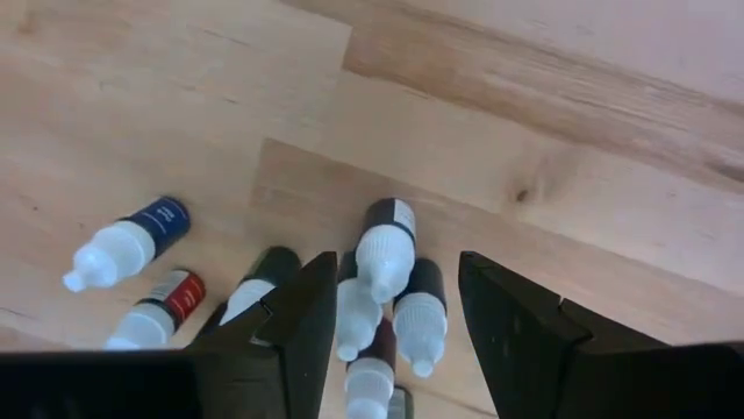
Tapping the white cap at (420, 320) on its right side as the camera sees it: will that move the white cap at (420, 320) away from the small bottle at (128, 243)?
No.
Should a gripper that must stay clear of the white cap at (420, 320) avoid moving left from the small bottle at (128, 243), as seen by the camera?
No.
